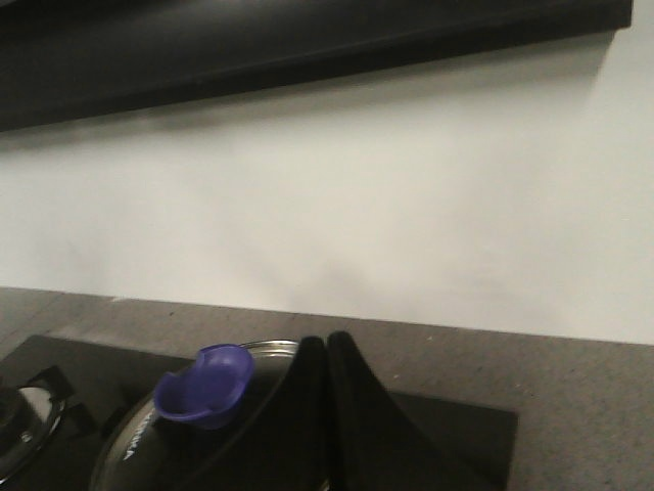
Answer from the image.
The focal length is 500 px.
sensor-to-point column 433, row 233 distance: 0.513 metres.
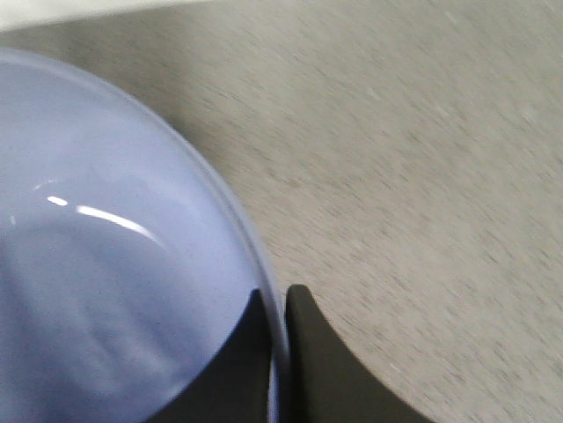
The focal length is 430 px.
sensor-to-point column 469, row 374 distance: 0.286 metres.
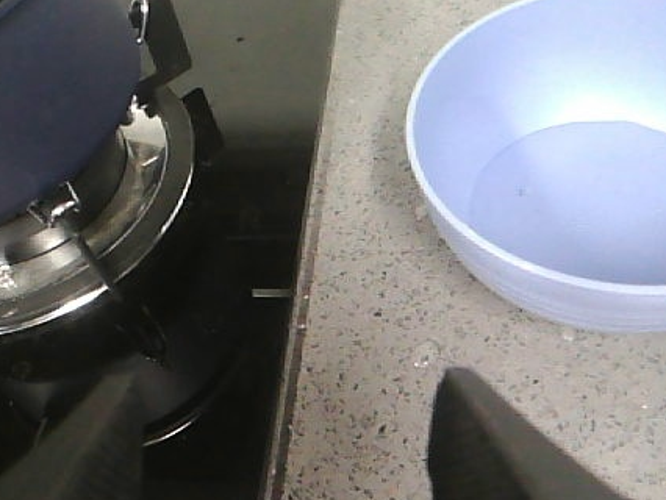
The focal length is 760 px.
sensor-to-point column 121, row 182 distance: 0.373 metres.
